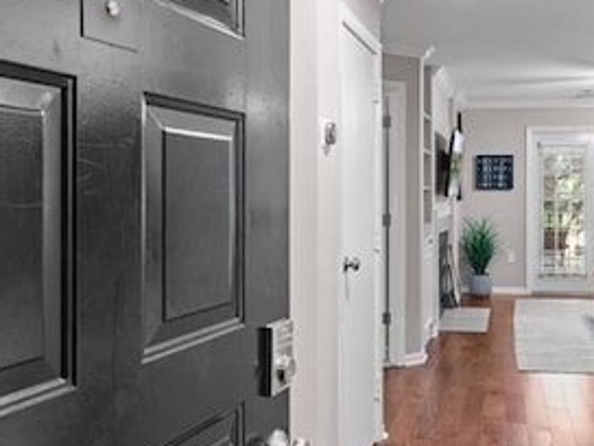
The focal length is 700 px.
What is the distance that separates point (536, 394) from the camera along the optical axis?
4.33 meters

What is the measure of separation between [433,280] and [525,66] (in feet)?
6.69

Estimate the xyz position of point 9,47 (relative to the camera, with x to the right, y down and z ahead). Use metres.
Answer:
(-0.25, -0.16, 0.69)

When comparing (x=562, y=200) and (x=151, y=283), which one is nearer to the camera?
(x=151, y=283)

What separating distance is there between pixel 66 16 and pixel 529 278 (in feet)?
27.2

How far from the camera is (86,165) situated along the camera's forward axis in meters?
0.79

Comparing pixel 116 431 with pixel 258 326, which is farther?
pixel 258 326

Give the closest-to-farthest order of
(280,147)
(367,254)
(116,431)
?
(116,431) → (280,147) → (367,254)

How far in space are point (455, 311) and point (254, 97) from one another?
256 inches

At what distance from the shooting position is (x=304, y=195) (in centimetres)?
259

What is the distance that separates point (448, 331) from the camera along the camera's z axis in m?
6.34

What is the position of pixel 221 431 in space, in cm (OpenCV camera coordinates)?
(-10, 29, 106)

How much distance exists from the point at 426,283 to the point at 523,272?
3.36 meters

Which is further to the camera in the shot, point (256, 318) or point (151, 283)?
point (256, 318)

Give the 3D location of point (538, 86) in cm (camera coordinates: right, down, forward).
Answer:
(252, -143, 696)

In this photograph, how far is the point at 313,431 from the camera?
2666 mm

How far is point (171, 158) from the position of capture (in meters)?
0.92

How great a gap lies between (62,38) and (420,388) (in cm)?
424

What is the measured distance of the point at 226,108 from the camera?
103cm

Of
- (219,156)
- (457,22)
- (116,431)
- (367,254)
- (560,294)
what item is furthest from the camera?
(560,294)

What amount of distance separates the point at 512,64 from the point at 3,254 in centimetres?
568

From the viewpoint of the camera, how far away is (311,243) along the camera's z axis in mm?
2613

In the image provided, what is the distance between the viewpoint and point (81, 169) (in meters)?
0.78
